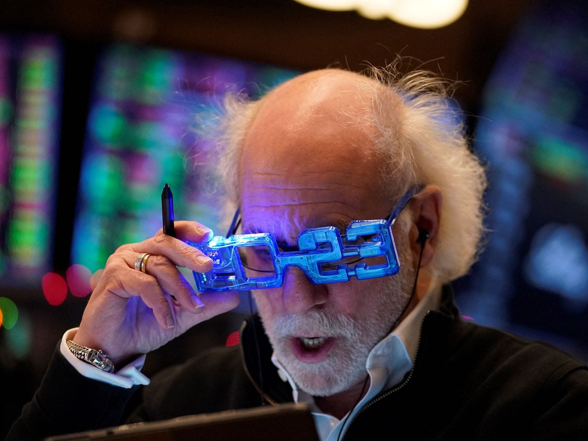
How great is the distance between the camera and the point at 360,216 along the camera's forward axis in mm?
1652

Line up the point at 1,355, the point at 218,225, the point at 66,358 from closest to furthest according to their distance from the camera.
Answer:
the point at 66,358 → the point at 218,225 → the point at 1,355

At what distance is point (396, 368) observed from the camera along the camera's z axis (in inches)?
67.3

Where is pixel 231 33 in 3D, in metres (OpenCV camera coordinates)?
(-0.34, -1.02, 3.51)

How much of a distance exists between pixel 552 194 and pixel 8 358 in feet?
9.57

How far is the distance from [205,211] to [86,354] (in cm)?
201

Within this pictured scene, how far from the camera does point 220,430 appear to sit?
0.95m

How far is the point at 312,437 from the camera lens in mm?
956

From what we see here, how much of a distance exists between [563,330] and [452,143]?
6.10ft

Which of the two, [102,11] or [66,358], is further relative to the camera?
[102,11]

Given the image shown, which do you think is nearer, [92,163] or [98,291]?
[98,291]

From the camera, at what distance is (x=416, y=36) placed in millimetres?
3463

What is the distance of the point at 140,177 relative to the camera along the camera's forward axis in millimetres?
3535

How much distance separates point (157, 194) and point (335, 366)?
2131 mm

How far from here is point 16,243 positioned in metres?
3.53

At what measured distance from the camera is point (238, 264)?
5.17ft

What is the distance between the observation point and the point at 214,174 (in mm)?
2383

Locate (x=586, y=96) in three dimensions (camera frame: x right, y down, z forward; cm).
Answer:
(155, -65, 343)

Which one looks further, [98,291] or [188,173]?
[188,173]

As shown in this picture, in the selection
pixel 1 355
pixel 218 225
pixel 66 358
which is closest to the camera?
pixel 66 358

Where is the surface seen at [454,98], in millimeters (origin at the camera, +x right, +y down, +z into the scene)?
(885, -670, 3562)

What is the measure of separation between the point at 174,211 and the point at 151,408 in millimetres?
1725

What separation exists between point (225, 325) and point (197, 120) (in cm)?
130
